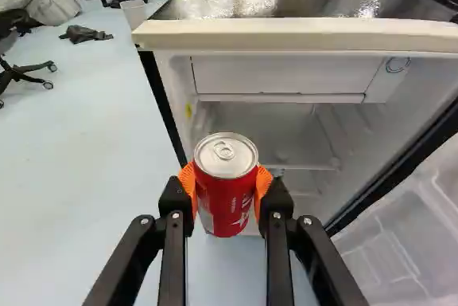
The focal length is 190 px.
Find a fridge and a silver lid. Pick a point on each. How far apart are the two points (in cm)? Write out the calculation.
Fridge: at (344, 74), depth: about 34.1 cm
Silver lid: at (226, 155), depth: about 14.8 cm
Gap in the image plane: about 24.8 cm
Depth gap = 34.1 - 14.8 = 19.3 cm
Total distance = sqrt(gap in the image plane^2 + depth gap^2) = sqrt(24.8^2 + 19.3^2) = 31.4 cm
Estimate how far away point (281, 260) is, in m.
0.098
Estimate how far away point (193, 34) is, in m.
0.226
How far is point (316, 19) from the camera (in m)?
0.232
